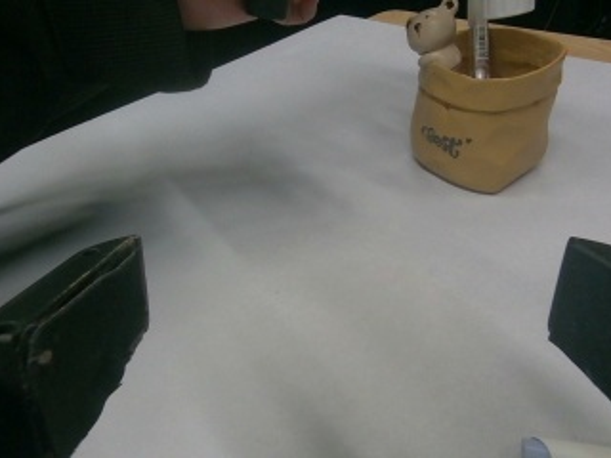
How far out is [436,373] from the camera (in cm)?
18.3

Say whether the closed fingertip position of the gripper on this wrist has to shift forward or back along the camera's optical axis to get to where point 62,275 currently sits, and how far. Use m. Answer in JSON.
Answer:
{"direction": "back", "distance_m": 0.042}

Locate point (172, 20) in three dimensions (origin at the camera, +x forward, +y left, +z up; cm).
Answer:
(20.7, 6.7, 10.5)

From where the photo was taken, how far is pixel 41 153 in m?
0.431

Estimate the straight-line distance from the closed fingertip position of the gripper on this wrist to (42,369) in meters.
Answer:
0.073

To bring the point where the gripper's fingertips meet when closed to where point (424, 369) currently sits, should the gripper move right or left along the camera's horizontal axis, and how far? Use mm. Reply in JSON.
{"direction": "right", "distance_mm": 44}

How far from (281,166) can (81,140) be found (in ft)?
0.821

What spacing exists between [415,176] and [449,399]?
0.522 feet

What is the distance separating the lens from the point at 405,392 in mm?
179

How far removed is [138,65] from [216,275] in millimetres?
124

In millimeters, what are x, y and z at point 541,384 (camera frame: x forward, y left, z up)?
(170, -97, -64)

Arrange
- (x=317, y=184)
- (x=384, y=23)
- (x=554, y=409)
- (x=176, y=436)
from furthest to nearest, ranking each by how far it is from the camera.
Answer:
1. (x=384, y=23)
2. (x=317, y=184)
3. (x=176, y=436)
4. (x=554, y=409)

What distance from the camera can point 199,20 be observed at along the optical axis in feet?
0.718

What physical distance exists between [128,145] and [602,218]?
1.285 feet

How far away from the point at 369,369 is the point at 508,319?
0.070 meters

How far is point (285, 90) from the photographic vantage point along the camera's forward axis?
439mm

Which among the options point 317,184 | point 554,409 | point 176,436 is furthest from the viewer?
point 317,184

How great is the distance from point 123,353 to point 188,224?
0.224m

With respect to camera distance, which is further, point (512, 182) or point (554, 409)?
point (512, 182)

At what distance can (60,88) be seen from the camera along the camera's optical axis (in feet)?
0.750

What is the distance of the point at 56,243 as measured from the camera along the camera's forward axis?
308 millimetres

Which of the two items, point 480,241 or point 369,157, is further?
point 369,157

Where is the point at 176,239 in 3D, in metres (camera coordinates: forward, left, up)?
(0.286, 0.089, -0.007)

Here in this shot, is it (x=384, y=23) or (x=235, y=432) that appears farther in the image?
(x=384, y=23)

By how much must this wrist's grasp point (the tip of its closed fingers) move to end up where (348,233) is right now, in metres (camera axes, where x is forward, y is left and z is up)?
(0.146, -0.018, 0.003)

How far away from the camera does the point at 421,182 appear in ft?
0.928

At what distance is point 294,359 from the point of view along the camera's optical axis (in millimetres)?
200
